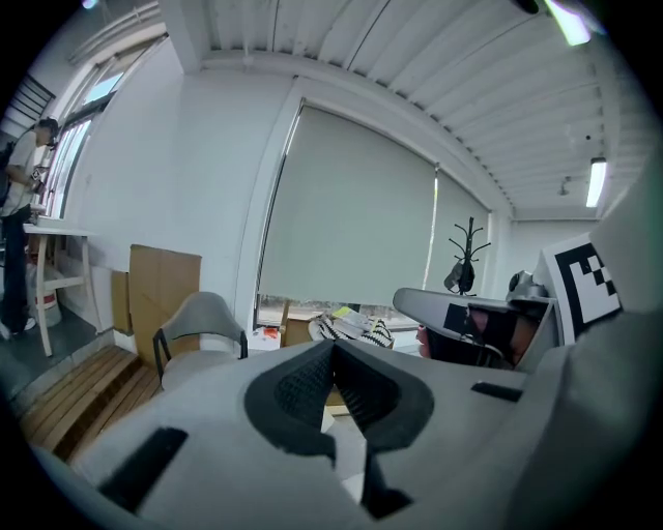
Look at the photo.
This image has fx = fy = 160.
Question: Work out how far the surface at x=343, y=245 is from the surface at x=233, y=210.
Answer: Best guess: 88.6 centimeters.

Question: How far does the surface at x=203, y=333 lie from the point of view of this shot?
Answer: Around 89.1 centimeters.

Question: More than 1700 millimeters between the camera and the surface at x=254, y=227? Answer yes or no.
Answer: No.

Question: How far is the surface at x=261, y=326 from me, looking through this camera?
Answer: About 125.5 centimeters.

